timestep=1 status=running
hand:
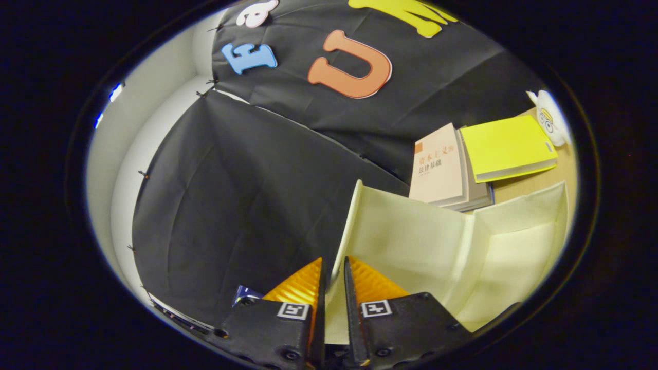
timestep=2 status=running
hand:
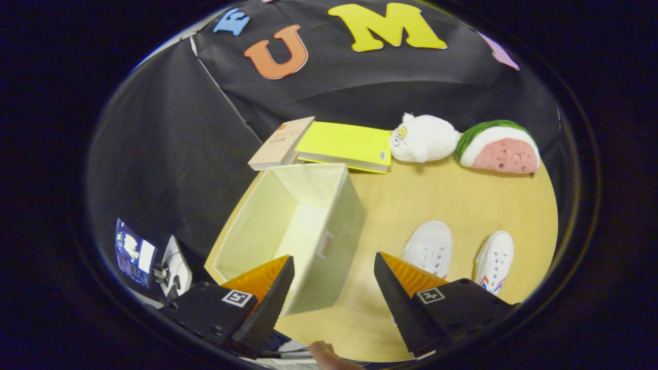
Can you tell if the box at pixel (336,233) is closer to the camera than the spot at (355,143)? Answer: Yep.
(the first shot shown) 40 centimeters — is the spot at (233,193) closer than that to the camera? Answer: Nope.
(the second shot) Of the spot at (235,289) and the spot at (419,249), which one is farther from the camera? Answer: The spot at (419,249).
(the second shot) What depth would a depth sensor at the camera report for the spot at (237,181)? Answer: Around 86.7 centimeters.
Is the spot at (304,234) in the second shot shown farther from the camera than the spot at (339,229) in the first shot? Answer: Nope.
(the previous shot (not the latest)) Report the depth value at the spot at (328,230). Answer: Around 79.1 centimeters.
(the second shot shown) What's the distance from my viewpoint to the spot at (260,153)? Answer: Around 49.8 centimeters.
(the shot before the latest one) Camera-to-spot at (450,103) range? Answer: Around 37.9 centimeters.
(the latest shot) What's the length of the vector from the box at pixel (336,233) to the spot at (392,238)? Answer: Around 14.8 centimeters.
